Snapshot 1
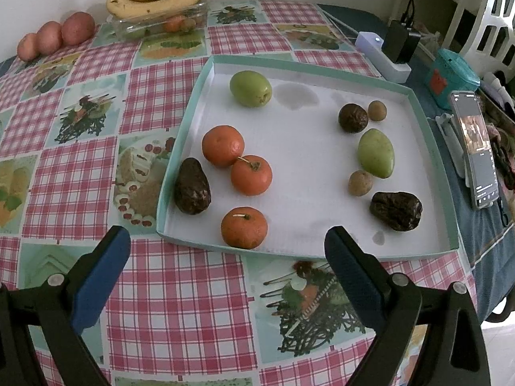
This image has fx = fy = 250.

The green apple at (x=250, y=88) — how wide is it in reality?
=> roughly 5 cm
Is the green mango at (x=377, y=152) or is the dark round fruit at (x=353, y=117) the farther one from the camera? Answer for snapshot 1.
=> the dark round fruit
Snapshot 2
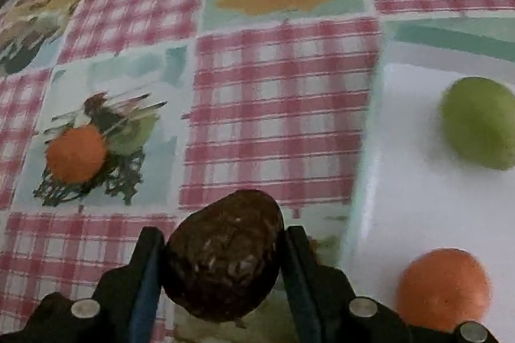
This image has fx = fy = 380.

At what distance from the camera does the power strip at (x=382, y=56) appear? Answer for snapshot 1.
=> Approximately 32 cm.
